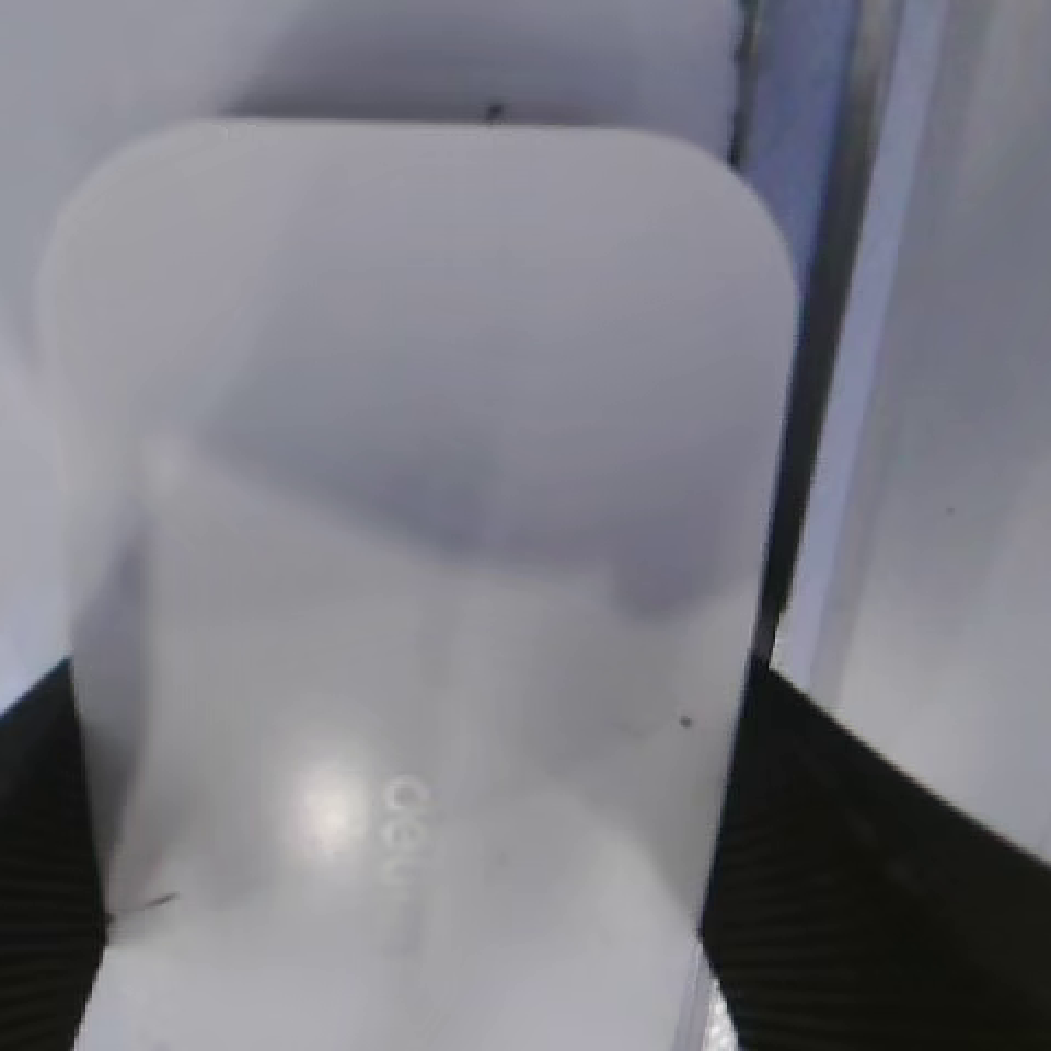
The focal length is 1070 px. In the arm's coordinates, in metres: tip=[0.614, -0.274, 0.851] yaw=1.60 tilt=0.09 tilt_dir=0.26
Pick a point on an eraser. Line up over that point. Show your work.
Eraser: pixel (421, 592)
Spot straight below the gripper: (402, 711)
Error right in the picture ≈ 0.002 m
Error up in the picture ≈ 0.026 m
Picture right, in the arm's axes = (cos(yaw), sin(yaw)) = (cos(1.60), sin(1.60)) = (-0.029, 1.000)
Picture up, in the arm's axes = (-sin(yaw), cos(yaw)) = (-1.000, -0.029)
Move = error right × picture right + error up × picture up = 0.002 × (-0.029, 1.000) + 0.026 × (-1.000, -0.029) = (-0.026, 0.001) m
Target = tip + move = (0.614, -0.274) + (-0.026, 0.001) = (0.588, -0.273) m
Distance to move = √((-0.026)² + 0.001²) = 0.026 m
Lined up to begin with (within 0.02 m)? 0.026 ≥ 0.02, so no
